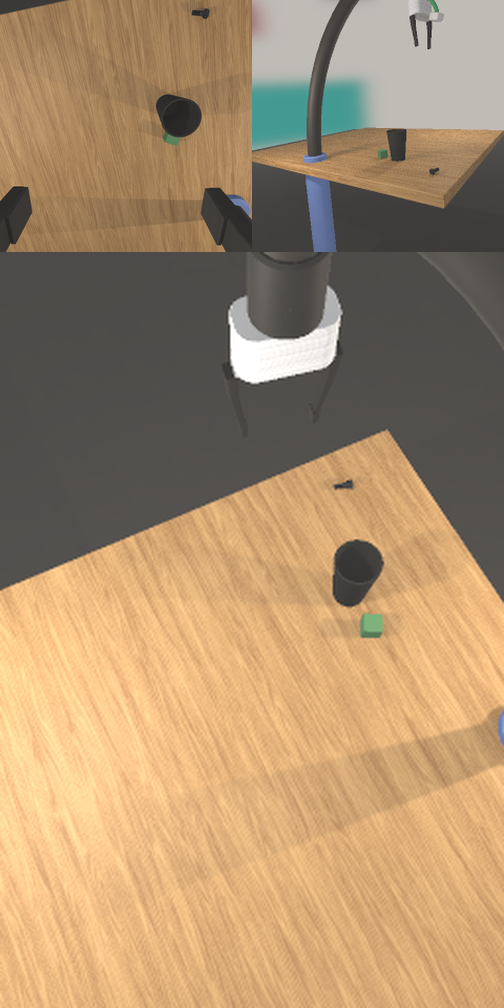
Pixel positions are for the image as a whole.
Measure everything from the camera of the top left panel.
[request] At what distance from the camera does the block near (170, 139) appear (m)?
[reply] 0.475 metres, roughly.
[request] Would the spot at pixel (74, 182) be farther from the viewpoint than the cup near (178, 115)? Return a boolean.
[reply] True
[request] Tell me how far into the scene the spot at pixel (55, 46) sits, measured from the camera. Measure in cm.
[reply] 43.1 centimetres, roughly.
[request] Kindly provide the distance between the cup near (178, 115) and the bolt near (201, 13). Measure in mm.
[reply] Around 201 millimetres.
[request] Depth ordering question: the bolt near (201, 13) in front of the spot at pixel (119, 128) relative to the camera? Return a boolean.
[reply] True
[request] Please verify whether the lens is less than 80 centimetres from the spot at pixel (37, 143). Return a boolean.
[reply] True
